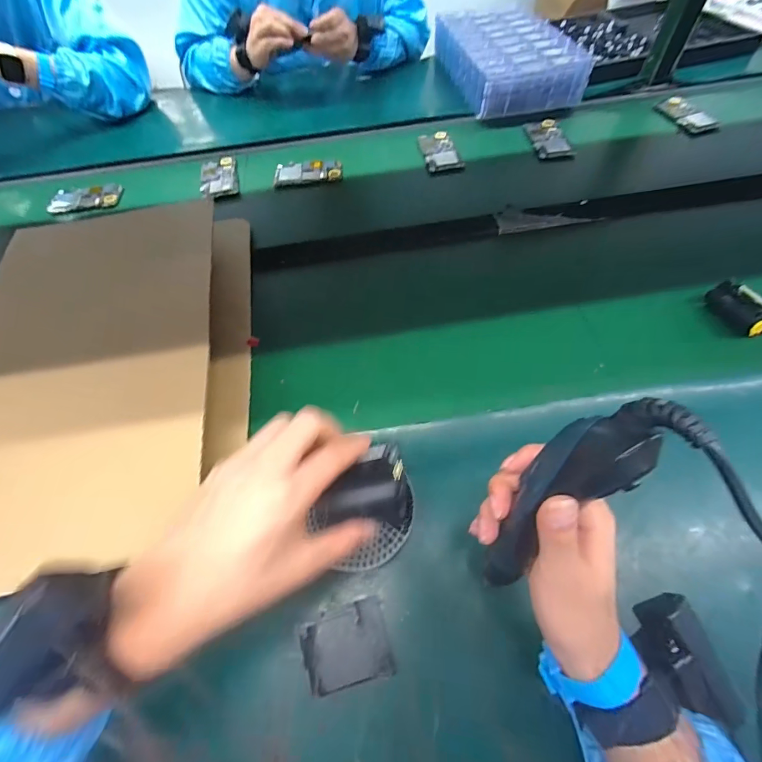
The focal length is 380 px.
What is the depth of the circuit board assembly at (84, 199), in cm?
69.7
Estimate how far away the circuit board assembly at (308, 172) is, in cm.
70.5
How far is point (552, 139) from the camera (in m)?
0.715
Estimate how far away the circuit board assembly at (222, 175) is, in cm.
71.3
